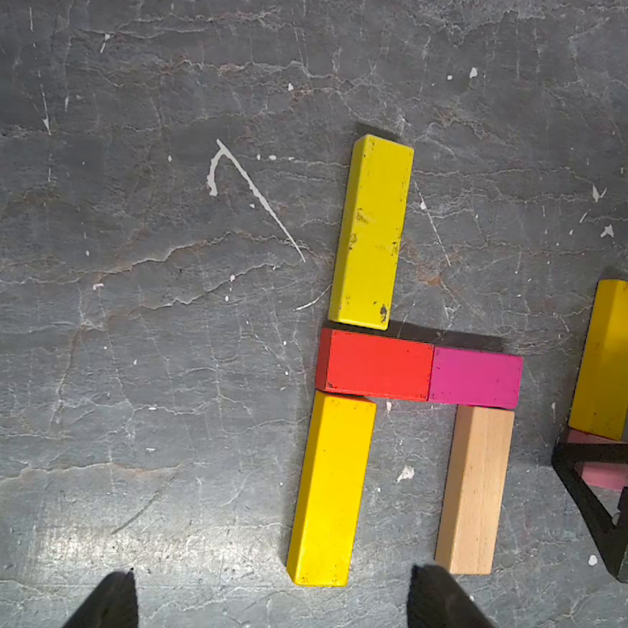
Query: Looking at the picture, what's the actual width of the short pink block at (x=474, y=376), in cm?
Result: 2.8 cm.
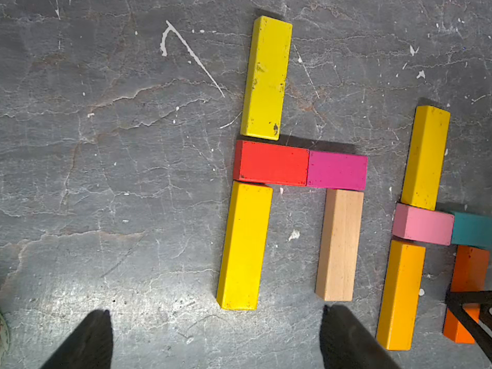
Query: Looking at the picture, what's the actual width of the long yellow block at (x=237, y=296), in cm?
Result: 3.2 cm.
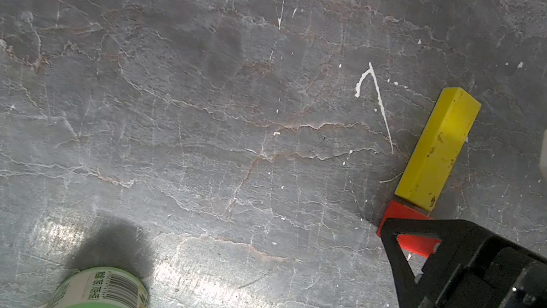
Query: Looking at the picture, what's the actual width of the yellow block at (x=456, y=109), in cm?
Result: 3.2 cm.
